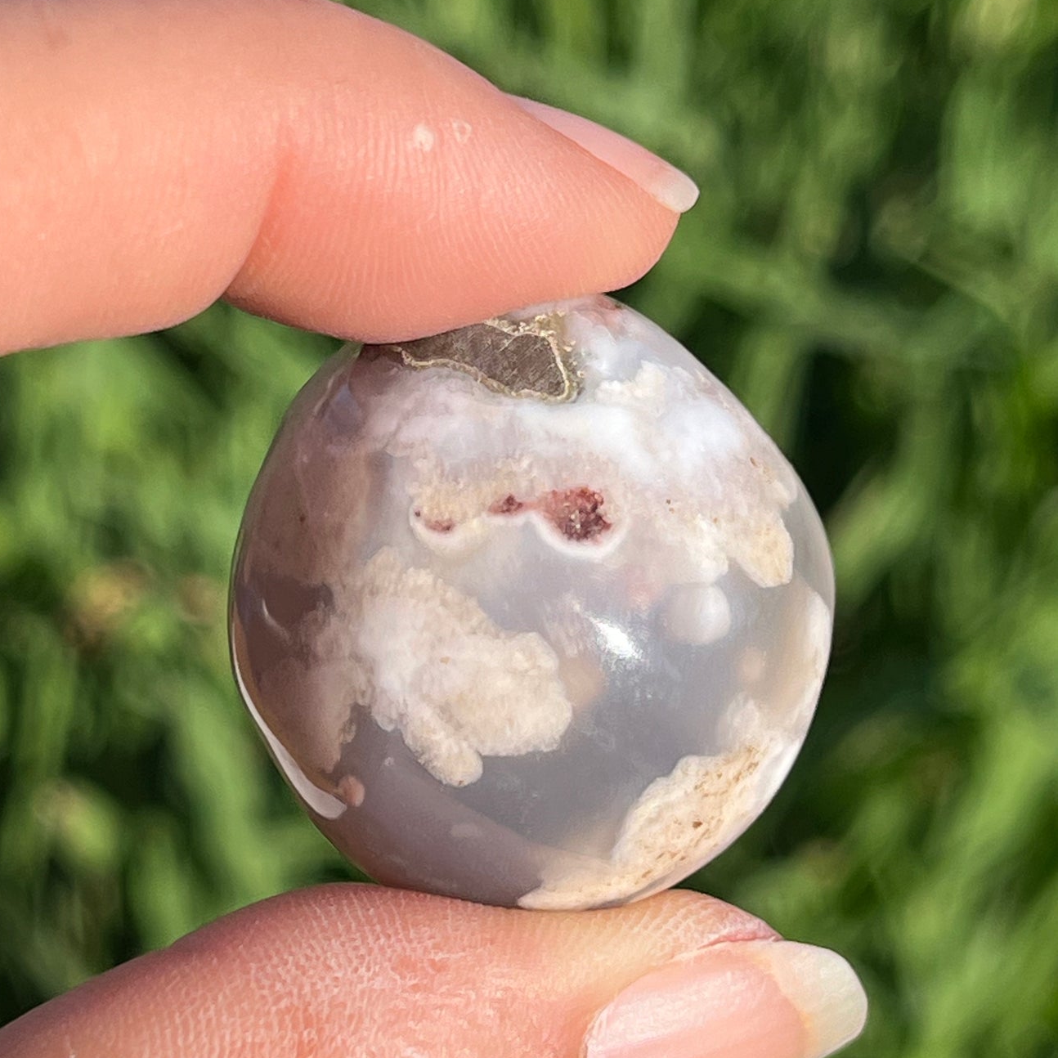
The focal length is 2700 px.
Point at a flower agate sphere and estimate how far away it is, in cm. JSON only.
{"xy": [529, 610], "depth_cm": 12.2}
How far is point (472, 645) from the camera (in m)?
0.122
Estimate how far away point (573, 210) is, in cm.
13.3
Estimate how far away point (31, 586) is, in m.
0.164
